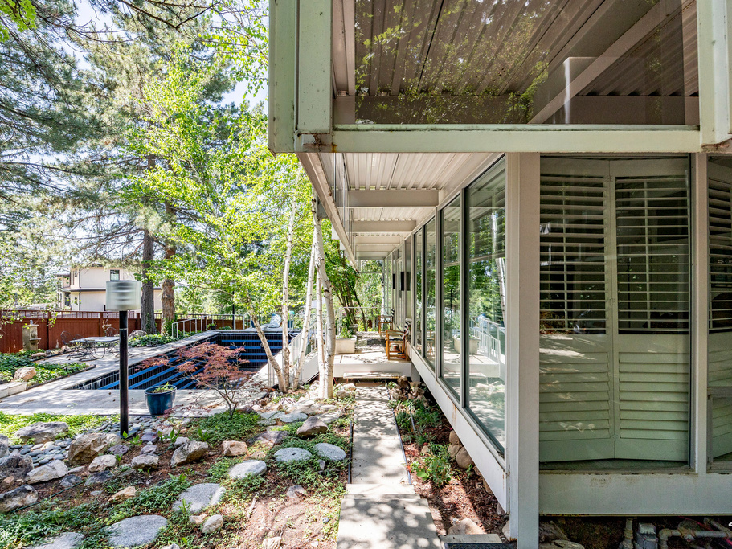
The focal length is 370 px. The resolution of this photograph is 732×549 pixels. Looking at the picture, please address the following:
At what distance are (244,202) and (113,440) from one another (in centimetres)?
433

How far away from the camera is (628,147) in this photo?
163 cm

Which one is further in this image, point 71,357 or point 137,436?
point 71,357

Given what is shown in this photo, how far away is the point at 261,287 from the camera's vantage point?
705cm

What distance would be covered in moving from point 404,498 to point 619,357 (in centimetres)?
208

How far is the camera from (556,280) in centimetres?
267

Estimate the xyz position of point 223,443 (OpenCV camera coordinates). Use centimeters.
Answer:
(-180, 212, 454)

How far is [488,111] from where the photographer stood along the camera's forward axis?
2.10 metres

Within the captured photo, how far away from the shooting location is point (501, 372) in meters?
2.87

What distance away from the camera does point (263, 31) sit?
5750 mm

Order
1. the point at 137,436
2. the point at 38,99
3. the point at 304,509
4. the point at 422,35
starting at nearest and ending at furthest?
the point at 422,35 < the point at 304,509 < the point at 137,436 < the point at 38,99

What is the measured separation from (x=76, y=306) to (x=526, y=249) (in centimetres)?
3825

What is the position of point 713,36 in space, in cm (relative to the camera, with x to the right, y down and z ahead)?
(146, -100, 160)

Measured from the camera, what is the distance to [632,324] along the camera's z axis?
2.66 meters

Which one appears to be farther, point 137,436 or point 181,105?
point 181,105

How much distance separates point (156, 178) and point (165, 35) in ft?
13.7

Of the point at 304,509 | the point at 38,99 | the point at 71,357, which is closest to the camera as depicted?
the point at 304,509

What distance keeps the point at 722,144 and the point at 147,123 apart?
14.6 meters

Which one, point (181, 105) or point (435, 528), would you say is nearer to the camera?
point (435, 528)

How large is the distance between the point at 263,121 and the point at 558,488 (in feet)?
22.7

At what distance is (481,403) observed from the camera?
337 cm

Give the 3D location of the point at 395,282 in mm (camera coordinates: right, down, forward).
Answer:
(870, 240, 11018)

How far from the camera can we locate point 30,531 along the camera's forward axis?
2877 millimetres
